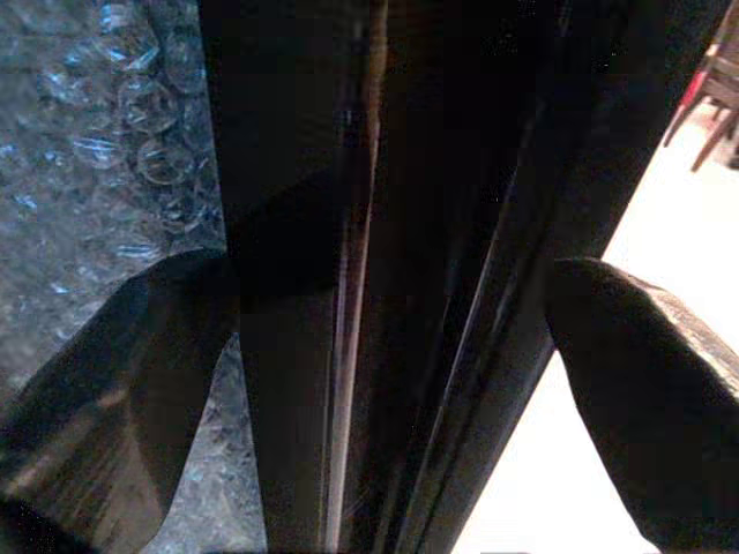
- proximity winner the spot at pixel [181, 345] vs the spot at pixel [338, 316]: the spot at pixel [181, 345]
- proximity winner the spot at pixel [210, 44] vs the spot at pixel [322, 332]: the spot at pixel [210, 44]
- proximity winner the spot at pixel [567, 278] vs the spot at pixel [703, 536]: the spot at pixel [703, 536]
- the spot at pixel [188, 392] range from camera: 7.3 centimeters
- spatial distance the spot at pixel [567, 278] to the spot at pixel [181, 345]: 7.2 centimeters
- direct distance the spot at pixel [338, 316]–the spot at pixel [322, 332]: 0.5 centimeters
